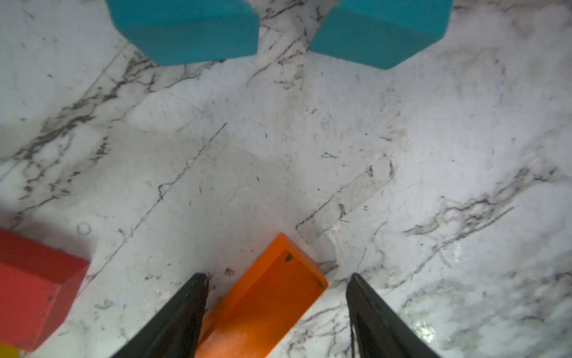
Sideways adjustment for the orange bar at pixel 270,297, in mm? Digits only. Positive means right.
-5
